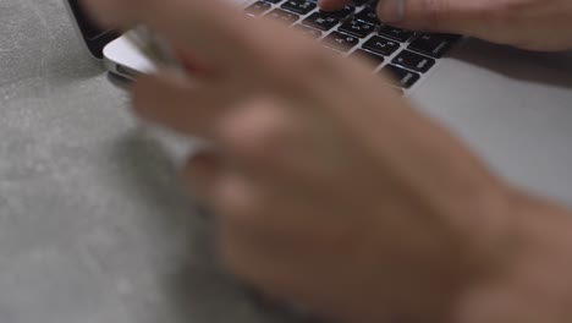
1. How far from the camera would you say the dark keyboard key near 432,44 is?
It's about 34.5 cm away.
